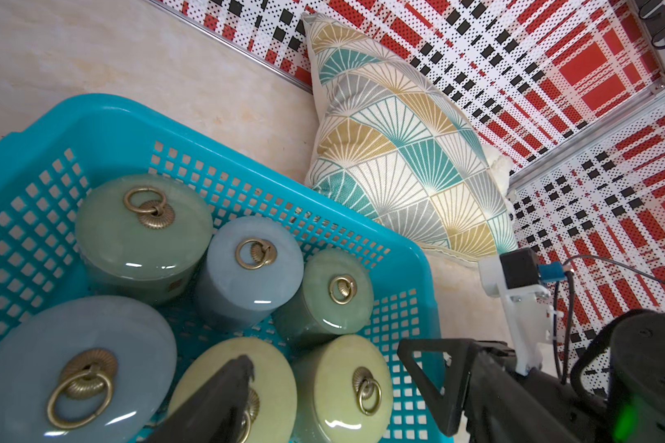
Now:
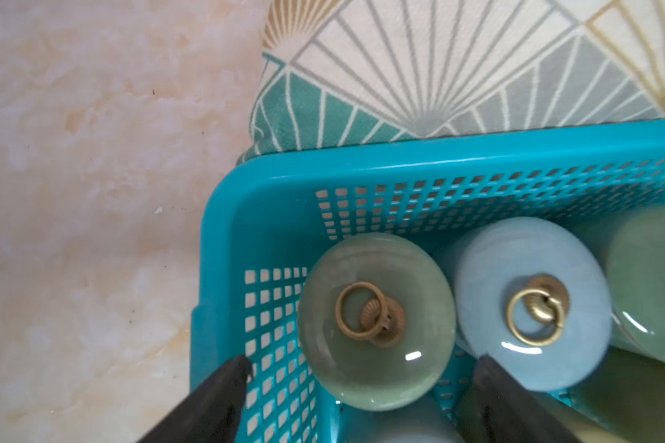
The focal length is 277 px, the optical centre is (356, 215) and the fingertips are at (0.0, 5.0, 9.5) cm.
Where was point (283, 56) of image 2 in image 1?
[342, 165]
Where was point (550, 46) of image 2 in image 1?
[421, 199]
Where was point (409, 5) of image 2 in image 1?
[387, 170]
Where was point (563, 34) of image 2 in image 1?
[424, 197]
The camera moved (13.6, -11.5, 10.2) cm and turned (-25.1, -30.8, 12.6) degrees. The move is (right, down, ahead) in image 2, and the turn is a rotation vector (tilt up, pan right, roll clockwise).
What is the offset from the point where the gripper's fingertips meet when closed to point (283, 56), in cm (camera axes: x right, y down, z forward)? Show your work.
In image 1: (342, 165)
Lens distortion: small
With the camera's turn undone = (342, 165) rotated by (25.1, 30.8, -12.6) degrees = (486, -16)
Disparity in x = 486 - 283 = 203 px
Pixels from centre = 486 - 356 = 130 px
Depth = (focal length × move right - pixels from centre × move ahead) / disparity = (277 × 13.6 - 130 × 10.2) / 203 = (3767.2 - 1326) / 203 = 2441.2 / 203 = 12.0 cm
Right of the camera ≈ -3.2 cm
Down from the camera ≈ -6.4 cm
From the fingertips = (right, down, depth) - fingertips = (-3.2, -6.4, 12.0) - (0.0, 5.0, 9.5) = (-3.2, -11.4, 2.5) cm
Would the fingertips close on that exact spot? no
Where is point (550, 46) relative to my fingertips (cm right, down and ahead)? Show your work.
In image 1: (421, 199)
Lens distortion: small
With the camera's turn undone = (421, 199) rotated by (25.1, 30.8, -12.6) degrees = (633, -20)
Disparity in x = 633 - 550 = 83 px
Pixels from centre = 633 - 356 = 277 px
Depth = (focal length × move right - pixels from centre × move ahead) / disparity = (277 × 13.6 - 277 × 10.2) / 83 = (3767.2 - 2825.4) / 83 = 941.8 / 83 = 11.3 cm
Right of the camera ≈ 7.9 cm
Down from the camera ≈ -6.5 cm
From the fingertips = (right, down, depth) - fingertips = (7.9, -6.5, 11.3) - (0.0, 5.0, 9.5) = (7.9, -11.5, 1.8) cm
Would the fingertips close on that exact spot? no
